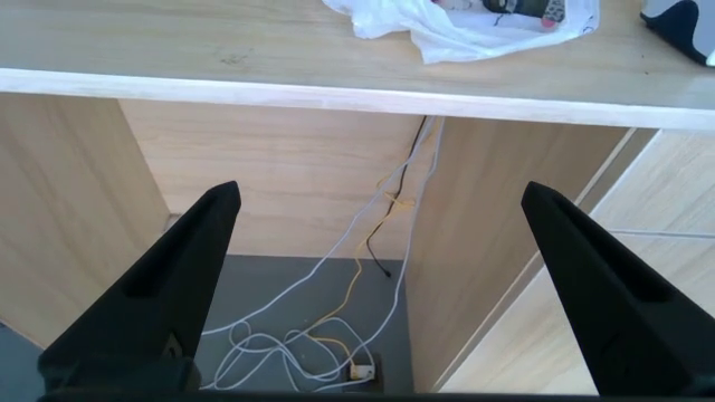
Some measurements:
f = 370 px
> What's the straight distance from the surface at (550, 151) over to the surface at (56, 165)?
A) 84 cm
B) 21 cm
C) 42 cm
A) 84 cm
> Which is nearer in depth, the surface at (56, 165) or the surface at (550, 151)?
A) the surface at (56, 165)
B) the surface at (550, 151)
B) the surface at (550, 151)
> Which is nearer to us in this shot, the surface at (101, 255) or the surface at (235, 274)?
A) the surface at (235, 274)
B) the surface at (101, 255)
B) the surface at (101, 255)
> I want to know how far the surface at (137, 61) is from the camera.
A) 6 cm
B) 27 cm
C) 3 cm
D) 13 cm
B) 27 cm
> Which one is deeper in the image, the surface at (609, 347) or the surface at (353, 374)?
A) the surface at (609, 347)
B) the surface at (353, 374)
B) the surface at (353, 374)
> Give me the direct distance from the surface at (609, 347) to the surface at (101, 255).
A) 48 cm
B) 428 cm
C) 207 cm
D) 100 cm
D) 100 cm
